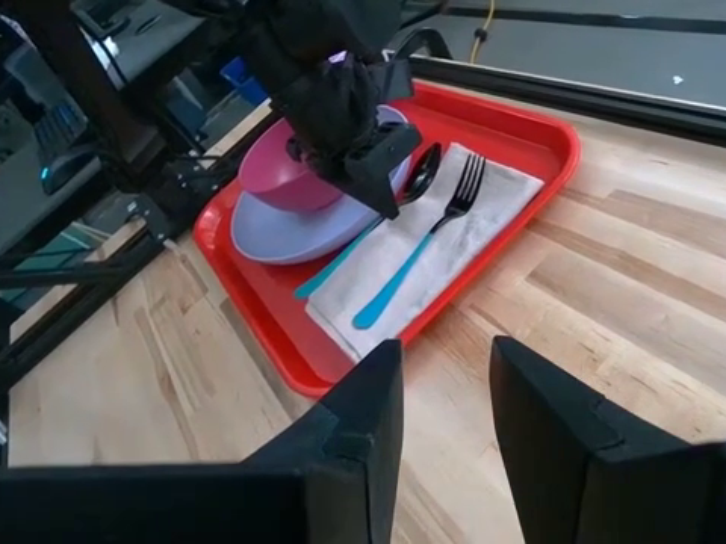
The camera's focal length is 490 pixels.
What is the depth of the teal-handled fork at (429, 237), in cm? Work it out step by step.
Real size ≈ 20.2 cm
Opposite edges: (365, 328), (484, 161)
Apparent size = √((484 − 365)² + (328 − 161)²) = 205 px
Depth = focal length × real size ÷ apparent size = 490 × 20.2 ÷ 205 = 48.3 cm
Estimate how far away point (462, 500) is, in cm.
32.8
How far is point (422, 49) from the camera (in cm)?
70.5
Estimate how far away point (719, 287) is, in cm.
33.4
